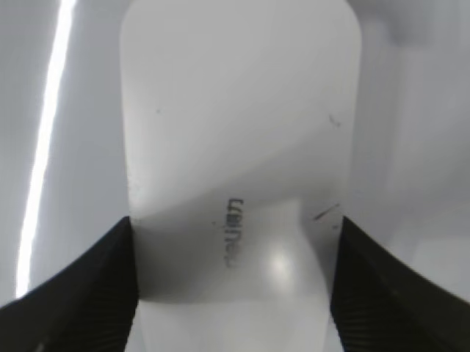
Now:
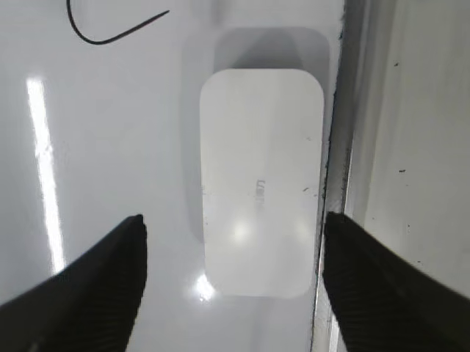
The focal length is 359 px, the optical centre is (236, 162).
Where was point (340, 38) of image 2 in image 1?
out of view
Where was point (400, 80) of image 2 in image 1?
out of view
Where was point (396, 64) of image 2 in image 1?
out of view
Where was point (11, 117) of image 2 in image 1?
out of view
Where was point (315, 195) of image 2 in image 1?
moved
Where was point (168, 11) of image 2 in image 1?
out of view
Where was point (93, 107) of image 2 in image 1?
out of view
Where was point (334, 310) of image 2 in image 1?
on the gripper
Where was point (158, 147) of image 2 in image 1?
out of view
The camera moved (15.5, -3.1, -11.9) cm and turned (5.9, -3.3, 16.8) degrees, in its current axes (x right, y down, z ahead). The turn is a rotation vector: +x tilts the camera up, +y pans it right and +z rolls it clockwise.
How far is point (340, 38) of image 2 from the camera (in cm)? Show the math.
Match in image 1: out of view, so can't triangulate
Estimated depth ≈ 18.8 cm
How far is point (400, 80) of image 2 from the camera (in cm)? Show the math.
Match in image 1: out of view, so can't triangulate
Estimated depth ≈ 19.7 cm
